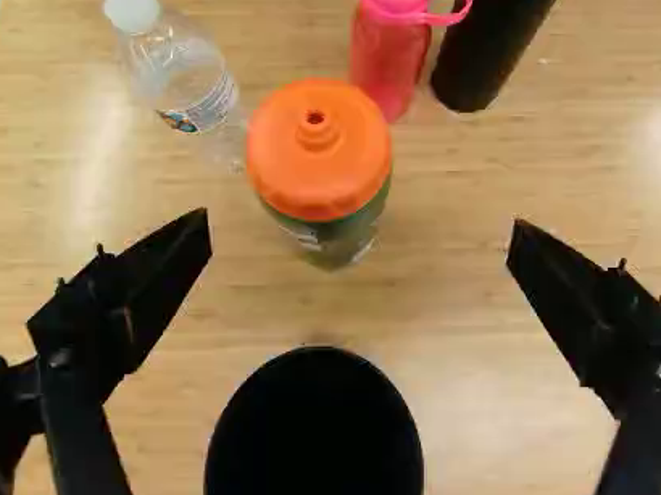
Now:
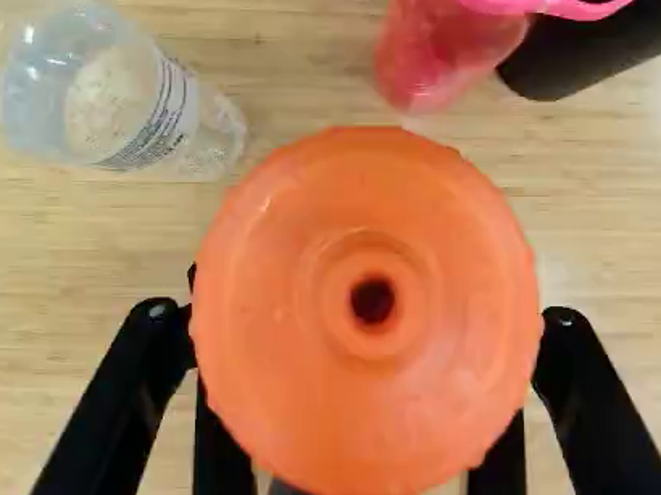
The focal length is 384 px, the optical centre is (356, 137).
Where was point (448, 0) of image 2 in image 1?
[375, 23]
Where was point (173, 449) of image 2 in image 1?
[199, 382]
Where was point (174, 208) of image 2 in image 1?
[209, 196]
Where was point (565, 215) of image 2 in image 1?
[494, 188]
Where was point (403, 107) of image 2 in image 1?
hidden
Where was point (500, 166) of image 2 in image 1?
[443, 157]
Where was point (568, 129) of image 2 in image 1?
[488, 131]
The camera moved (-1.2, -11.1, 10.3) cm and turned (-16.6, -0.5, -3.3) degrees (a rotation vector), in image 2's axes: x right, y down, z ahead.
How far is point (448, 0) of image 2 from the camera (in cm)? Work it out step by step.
Same point in image 1: (375, 23)
Lens distortion: small
Corrected for the turn = (375, 23) rotated by (16.6, 0.5, 3.3) degrees = (392, -112)
Disparity in y = -112 - 0 = -112 px
Pixels from centre = -112 - 137 = -249 px
Depth = (focal length · move down - pixels from centre · move ahead) / disparity = (384 · (-11.1) - (-249) · 10.3) / (-112) = (-4262.4 - (-2564.7)) / (-112) = -1697.7 / (-112) = 15.2 cm
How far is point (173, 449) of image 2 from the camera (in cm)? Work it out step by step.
Same point in image 1: (199, 382)
Lens distortion: small
Corrected for the turn = (199, 382) rotated by (16.6, 0.5, 3.3) degrees = (212, 238)
Disparity in y = 238 - 449 = -211 px
Pixels from centre = 238 - 137 = 101 px
Depth = (focal length · move down - pixels from centre · move ahead) / disparity = (384 · (-11.1) - 101 · 10.3) / (-211) = (-4262.4 - 1040.3) / (-211) = -5302.7 / (-211) = 25.1 cm
